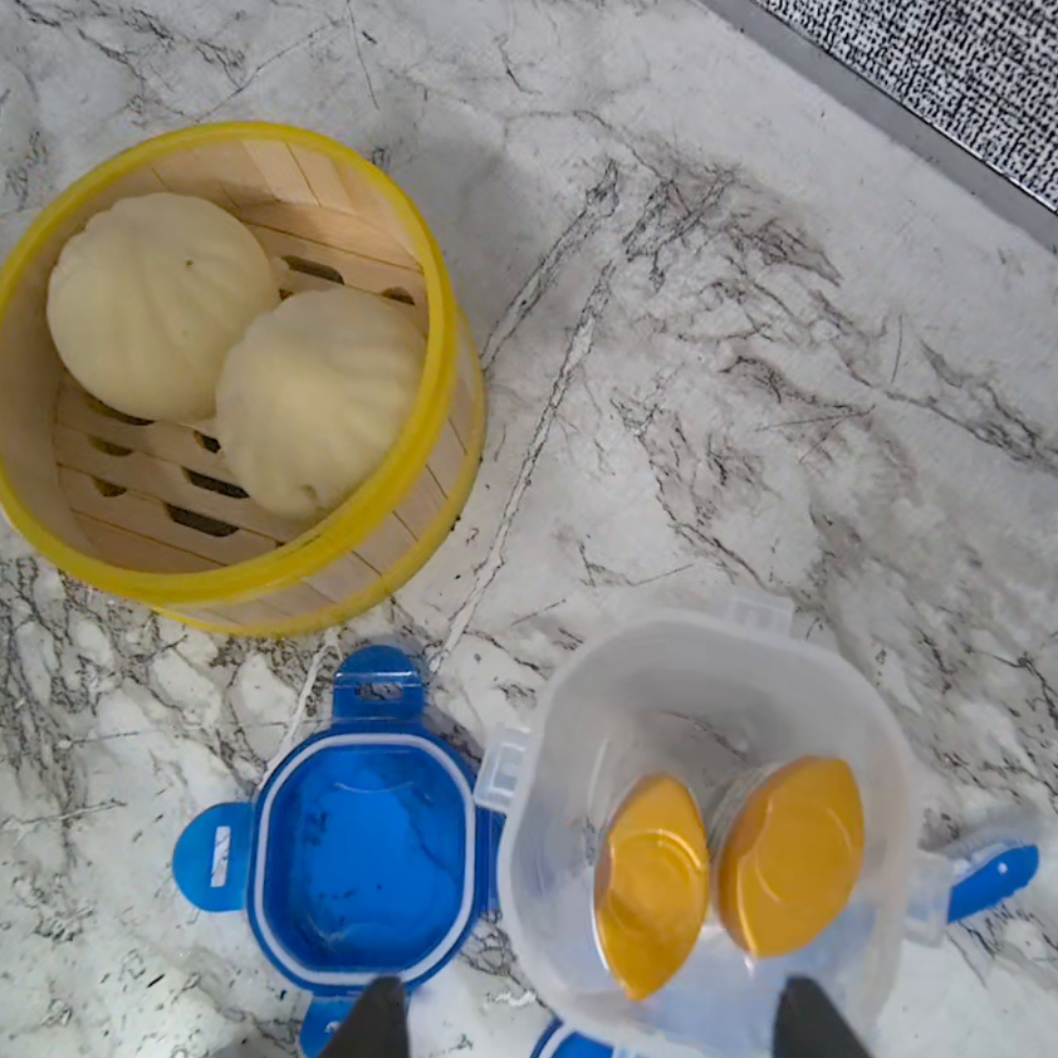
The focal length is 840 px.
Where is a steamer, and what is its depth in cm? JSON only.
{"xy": [256, 588], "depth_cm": 26.0}
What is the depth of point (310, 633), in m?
0.315
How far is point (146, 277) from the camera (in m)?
0.278
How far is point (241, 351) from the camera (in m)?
0.272
